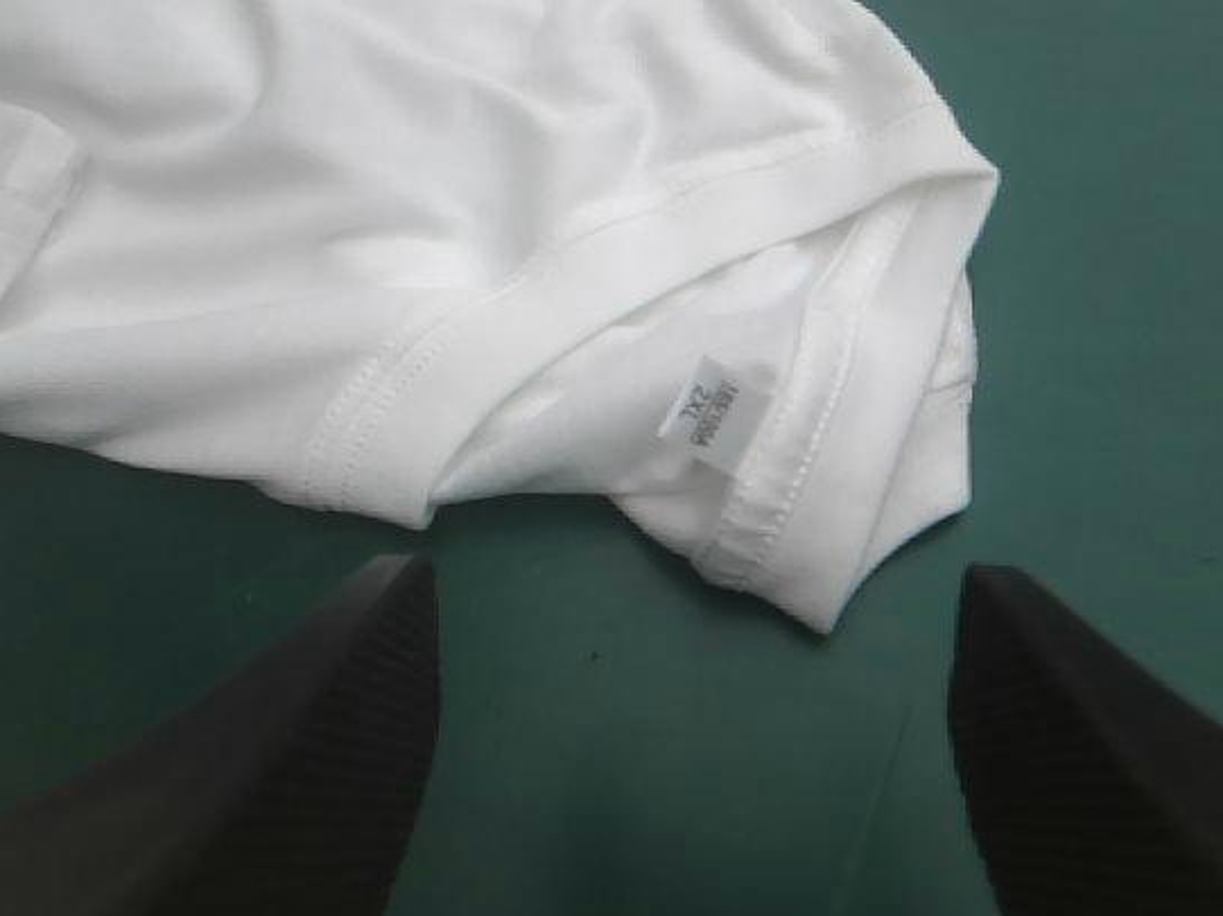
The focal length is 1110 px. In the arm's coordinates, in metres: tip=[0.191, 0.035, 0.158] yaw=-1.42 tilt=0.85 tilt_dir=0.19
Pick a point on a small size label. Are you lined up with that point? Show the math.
Small size label: pixel (717, 410)
Going straight down, the gripper lands at: (704, 752)
Error right in the picture ≈ 0.002 m
Error up in the picture ≈ 0.047 m
Picture right, in the arm's axes = (cos(yaw), sin(yaw)) = (cos(-1.42), sin(-1.42)) = (0.150, -0.989)
Picture up, in the arm's axes = (-sin(yaw), cos(yaw)) = (0.989, 0.150)
Move = error right × picture right + error up × picture up = 0.002 × (0.150, -0.989) + 0.047 × (0.989, 0.150) = (0.047, 0.005) m
Goal = tip + move = (0.191, 0.035) + (0.047, 0.005) = (0.238, 0.040) m
Distance to move = √(0.047² + 0.005²) = 0.047 m
Lined up (within 0.02 m)? 0.047 ≥ 0.02, so no
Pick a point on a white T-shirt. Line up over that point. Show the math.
White T-shirt: pixel (385, 173)
Going straight down, the gripper lands at: (704, 752)
Error right in the picture ≈ -0.068 m
Error up in the picture ≈ 0.112 m
Picture right, in the arm's axes = (cos(yaw), sin(yaw)) = (cos(-1.42), sin(-1.42)) = (0.150, -0.989)
Picture up, in the arm's axes = (-sin(yaw), cos(yaw)) = (0.989, 0.150)
Move = error right × picture right + error up × picture up = -0.068 × (0.150, -0.989) + 0.112 × (0.989, 0.150) = (0.101, 0.084) m
Goal = tip + move = (0.191, 0.035) + (0.101, 0.084) = (0.292, 0.119) m
Distance to move = √(0.101² + 0.084²) = 0.131 m
Already lined up (within 0.02 m)? 0.131 ≥ 0.02, so no
